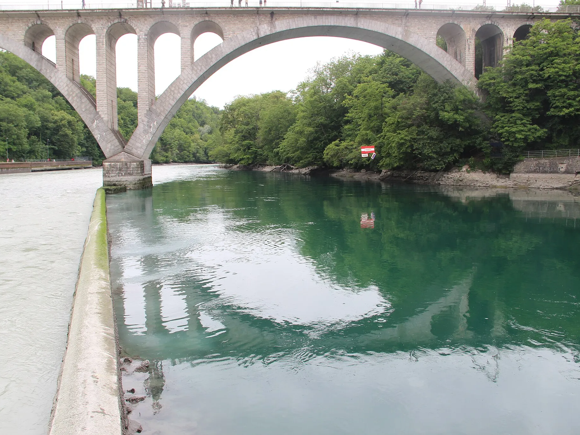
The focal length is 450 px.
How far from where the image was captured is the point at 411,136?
1180 inches

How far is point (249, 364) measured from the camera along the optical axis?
4857 mm

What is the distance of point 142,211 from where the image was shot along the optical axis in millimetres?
17115

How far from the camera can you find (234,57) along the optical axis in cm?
2995

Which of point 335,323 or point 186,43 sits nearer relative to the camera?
point 335,323

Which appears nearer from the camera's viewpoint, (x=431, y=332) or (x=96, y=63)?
(x=431, y=332)

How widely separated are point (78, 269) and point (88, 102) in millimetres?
24276

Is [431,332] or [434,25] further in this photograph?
[434,25]

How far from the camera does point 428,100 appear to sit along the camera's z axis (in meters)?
30.3

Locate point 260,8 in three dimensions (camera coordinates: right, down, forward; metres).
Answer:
(-1.83, -12.81, 27.60)

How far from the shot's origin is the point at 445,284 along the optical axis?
8.09 metres

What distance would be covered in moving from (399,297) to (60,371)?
16.5ft

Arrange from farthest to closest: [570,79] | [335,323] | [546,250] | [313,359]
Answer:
[570,79], [546,250], [335,323], [313,359]

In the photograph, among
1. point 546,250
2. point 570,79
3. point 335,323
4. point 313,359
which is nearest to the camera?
point 313,359

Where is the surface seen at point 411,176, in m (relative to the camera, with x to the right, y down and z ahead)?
(9.36, -3.20, 35.15)

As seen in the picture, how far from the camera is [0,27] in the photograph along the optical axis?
1090 inches

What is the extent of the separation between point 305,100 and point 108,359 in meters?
45.9

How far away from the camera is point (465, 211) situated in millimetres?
17996

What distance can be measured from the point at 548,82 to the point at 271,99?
4499 cm

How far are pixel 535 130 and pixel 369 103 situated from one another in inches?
475

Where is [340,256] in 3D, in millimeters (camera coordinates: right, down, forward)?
(1127, 872, 10067)

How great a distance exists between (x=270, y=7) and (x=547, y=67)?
16.6 m

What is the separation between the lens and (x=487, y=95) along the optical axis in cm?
3033
